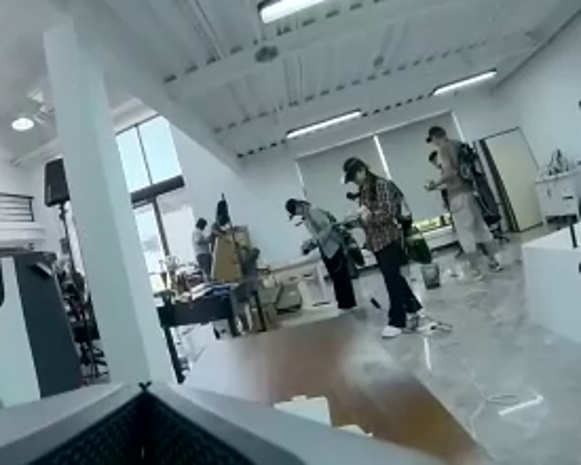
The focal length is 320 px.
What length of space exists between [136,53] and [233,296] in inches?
84.10

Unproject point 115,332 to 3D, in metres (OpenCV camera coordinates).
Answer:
(-0.785, 0.492, 1.300)

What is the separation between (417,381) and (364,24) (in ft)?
9.796

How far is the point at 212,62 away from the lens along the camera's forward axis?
9.428 ft

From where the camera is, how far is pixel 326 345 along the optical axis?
1.055 meters

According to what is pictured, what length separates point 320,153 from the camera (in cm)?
514.0

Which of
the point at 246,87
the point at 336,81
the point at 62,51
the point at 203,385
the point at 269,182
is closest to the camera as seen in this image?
the point at 203,385

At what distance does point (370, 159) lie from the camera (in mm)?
5073

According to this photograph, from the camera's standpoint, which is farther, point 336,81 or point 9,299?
point 336,81

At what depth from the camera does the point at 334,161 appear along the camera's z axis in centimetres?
513.0

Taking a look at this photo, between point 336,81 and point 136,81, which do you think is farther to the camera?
point 336,81

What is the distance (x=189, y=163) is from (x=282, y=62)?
7.711 feet

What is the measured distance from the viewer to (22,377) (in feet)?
3.154

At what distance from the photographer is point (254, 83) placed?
372.1 cm

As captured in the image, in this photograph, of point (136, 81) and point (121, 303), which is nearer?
point (121, 303)

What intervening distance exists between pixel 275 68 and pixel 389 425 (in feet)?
12.069

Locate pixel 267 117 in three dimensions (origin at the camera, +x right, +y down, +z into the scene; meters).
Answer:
(-0.272, -1.697, 4.713)

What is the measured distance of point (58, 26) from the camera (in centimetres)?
130.9

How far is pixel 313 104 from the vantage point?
15.288ft

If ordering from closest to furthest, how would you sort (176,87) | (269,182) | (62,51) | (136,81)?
(62,51), (136,81), (176,87), (269,182)

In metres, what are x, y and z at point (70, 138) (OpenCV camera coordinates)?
(-1.069, -0.501, 1.305)

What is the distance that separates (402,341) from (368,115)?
3.342m

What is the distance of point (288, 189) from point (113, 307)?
12.959 feet
